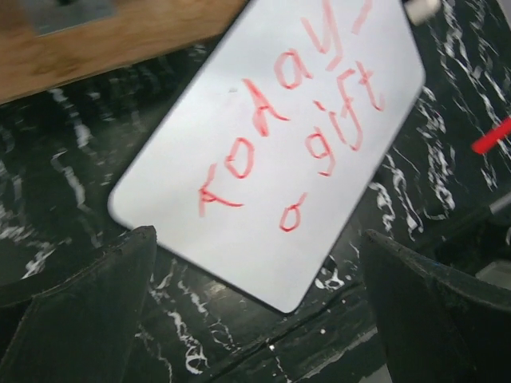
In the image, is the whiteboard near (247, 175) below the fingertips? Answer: No.
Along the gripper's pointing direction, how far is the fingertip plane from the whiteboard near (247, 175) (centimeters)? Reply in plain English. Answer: Approximately 15.2 cm.
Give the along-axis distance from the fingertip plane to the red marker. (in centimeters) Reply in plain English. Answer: 18.0 cm or so.
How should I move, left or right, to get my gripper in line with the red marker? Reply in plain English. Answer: Right for the red marker.
